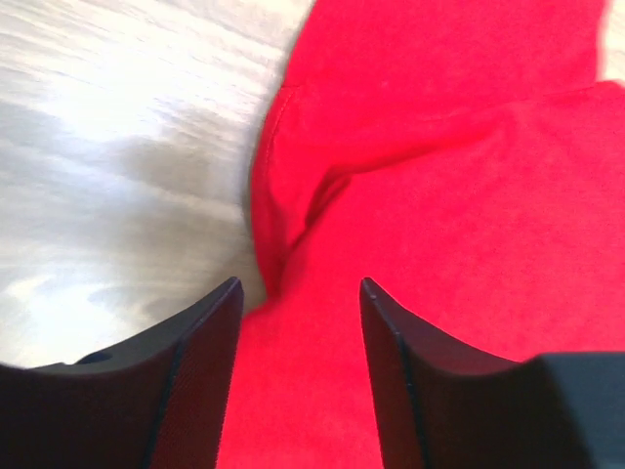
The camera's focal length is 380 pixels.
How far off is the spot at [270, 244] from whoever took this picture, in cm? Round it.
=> 20 centimetres from the camera.
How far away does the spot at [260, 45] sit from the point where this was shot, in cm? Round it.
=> Close to 18 centimetres.
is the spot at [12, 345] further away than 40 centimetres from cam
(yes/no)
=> No.
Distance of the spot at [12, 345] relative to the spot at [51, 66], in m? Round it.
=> I'd say 0.12 metres.
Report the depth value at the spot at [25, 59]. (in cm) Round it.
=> Looks like 15 centimetres.
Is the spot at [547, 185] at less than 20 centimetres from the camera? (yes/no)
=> No.
